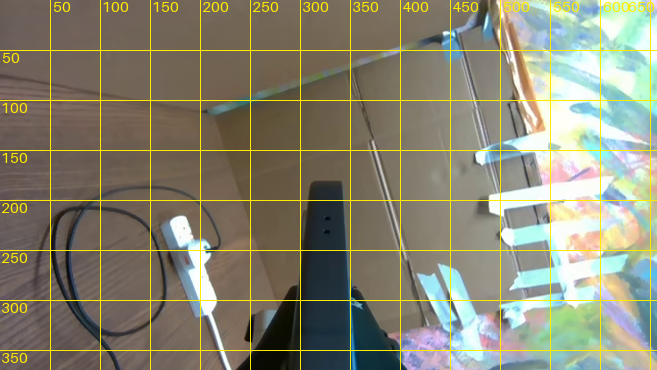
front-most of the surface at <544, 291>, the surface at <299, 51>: The surface at <299, 51>.
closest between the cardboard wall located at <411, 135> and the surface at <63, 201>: The surface at <63, 201>.
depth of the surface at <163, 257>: 63.7 centimeters.
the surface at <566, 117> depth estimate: 90.6 centimeters.
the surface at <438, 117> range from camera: 94.8 centimeters.
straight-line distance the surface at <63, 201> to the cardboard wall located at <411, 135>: 80.5 centimeters.
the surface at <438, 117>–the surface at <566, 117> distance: 34.0 centimeters.
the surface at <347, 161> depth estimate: 99.4 centimeters.
